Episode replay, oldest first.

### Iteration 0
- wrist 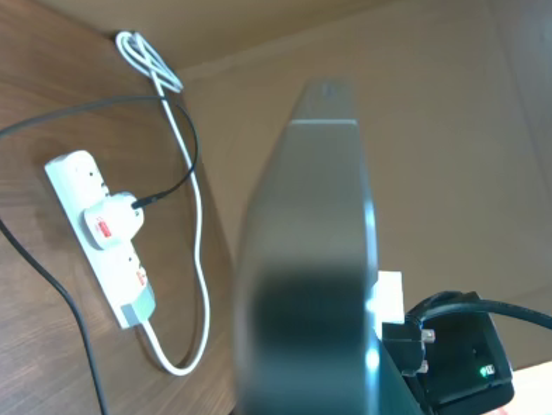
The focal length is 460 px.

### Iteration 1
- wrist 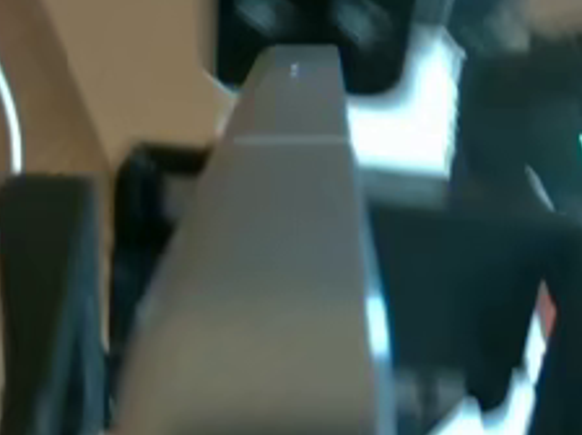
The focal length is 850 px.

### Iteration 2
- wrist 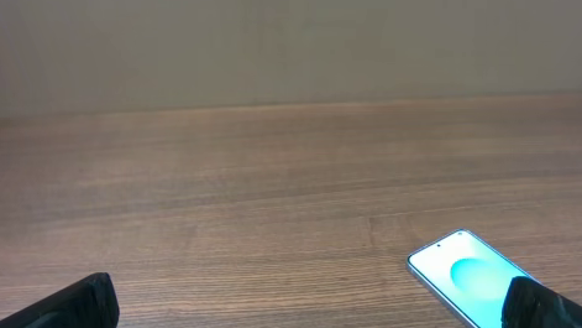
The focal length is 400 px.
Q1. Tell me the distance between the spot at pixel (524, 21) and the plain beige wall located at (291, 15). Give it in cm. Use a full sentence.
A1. As the crow flies, the spot at pixel (524, 21) to the plain beige wall located at (291, 15) is 34.0 cm.

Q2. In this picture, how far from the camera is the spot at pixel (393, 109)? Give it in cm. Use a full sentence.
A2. Relative to the camera, the spot at pixel (393, 109) sits at a depth of 58.6 cm.

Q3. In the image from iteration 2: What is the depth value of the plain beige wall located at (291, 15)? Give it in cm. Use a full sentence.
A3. The z-distance from the camera to the plain beige wall located at (291, 15) is 55.4 cm.

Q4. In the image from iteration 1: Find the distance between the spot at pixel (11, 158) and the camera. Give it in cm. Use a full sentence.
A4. Seen from the camera, the spot at pixel (11, 158) lies at a depth of 68.8 cm.

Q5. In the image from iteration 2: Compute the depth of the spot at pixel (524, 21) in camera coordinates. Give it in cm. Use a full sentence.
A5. The spot at pixel (524, 21) is at a depth of 55.5 cm.

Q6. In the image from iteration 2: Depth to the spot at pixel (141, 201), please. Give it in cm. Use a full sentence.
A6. The depth at the spot at pixel (141, 201) is 42.5 cm.

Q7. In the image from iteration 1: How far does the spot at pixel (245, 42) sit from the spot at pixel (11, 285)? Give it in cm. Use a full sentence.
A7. distance from the spot at pixel (11, 285) to the spot at pixel (245, 42) is roughly 6.3 cm

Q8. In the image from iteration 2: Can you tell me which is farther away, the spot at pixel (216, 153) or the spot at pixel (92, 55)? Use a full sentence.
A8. In terms of distance to the camera, between the spot at pixel (216, 153) and the spot at pixel (92, 55) the larger belongs to the spot at pixel (92, 55).

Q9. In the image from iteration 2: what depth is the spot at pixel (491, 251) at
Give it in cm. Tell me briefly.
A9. The depth of the spot at pixel (491, 251) is 32.0 cm.

